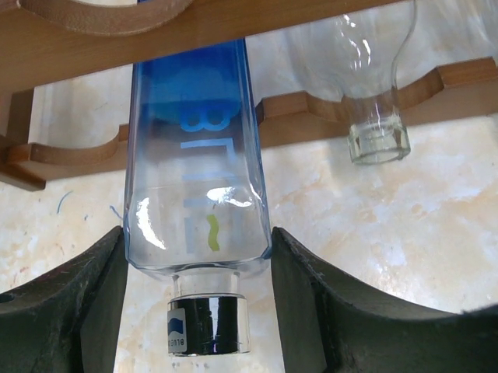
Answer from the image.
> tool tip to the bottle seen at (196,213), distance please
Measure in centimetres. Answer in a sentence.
The Euclidean distance from the gripper fingertips to the bottle seen at (196,213) is 1.8 cm.
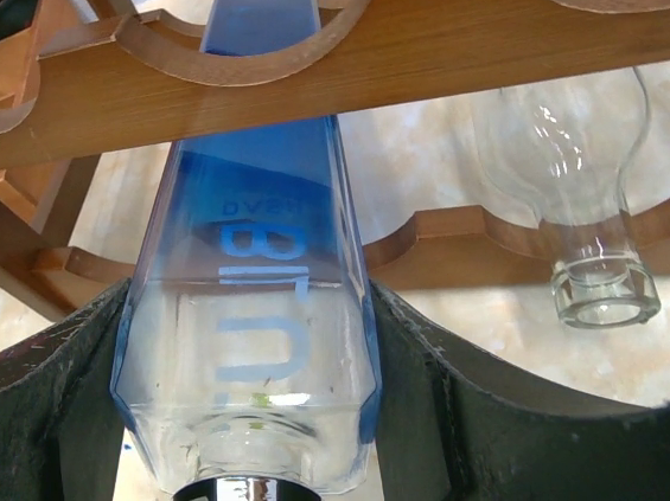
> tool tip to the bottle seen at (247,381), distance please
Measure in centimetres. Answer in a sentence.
The Euclidean distance from the gripper fingertips to the bottle seen at (247,381) is 5.1 cm.
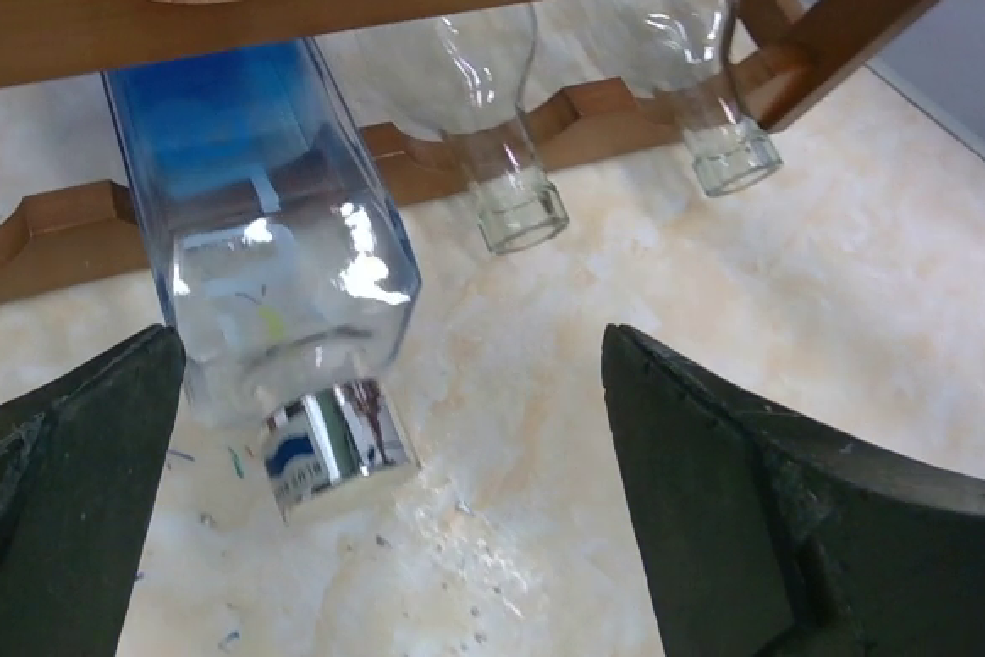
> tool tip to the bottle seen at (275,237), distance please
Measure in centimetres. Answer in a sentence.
The Euclidean distance from the gripper fingertips to the bottle seen at (275,237) is 4.4 cm.
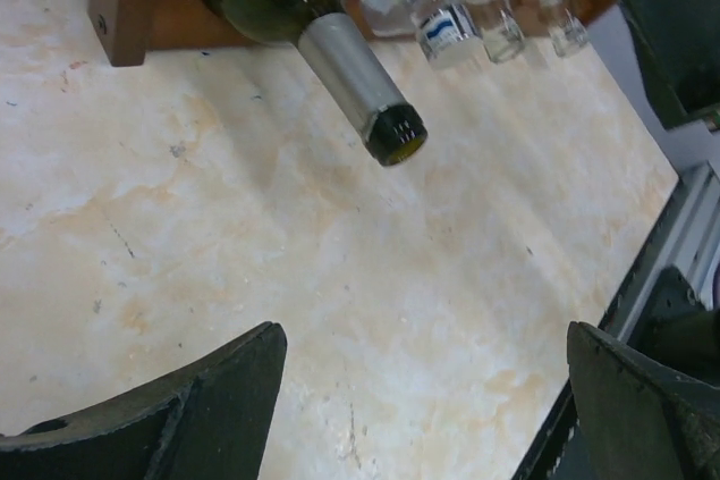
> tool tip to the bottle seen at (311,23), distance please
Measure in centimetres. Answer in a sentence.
The Euclidean distance from the gripper fingertips to the bottle seen at (311,23) is 16.0 cm.
